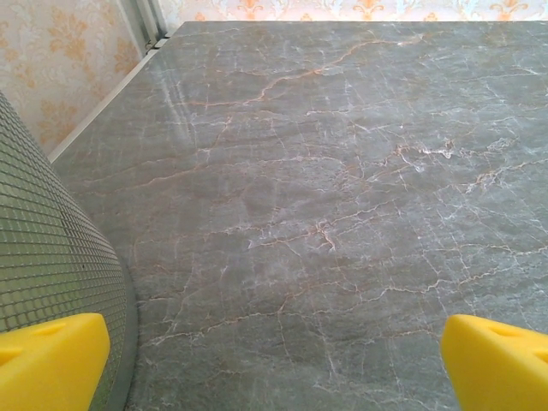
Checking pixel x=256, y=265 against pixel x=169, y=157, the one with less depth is pixel x=256, y=265.
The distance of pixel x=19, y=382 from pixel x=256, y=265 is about 13.4 cm.
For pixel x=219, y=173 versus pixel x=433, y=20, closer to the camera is pixel x=219, y=173.
